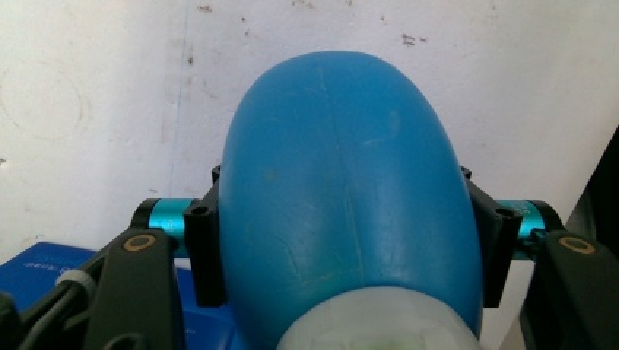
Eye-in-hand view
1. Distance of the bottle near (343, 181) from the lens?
~0.068 meters.
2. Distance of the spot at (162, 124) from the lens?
~0.210 meters.
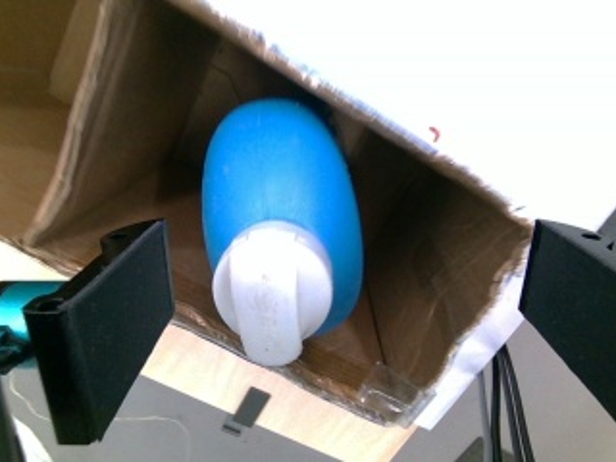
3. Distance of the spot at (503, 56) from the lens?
~0.269 meters.
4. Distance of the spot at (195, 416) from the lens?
~0.425 meters.
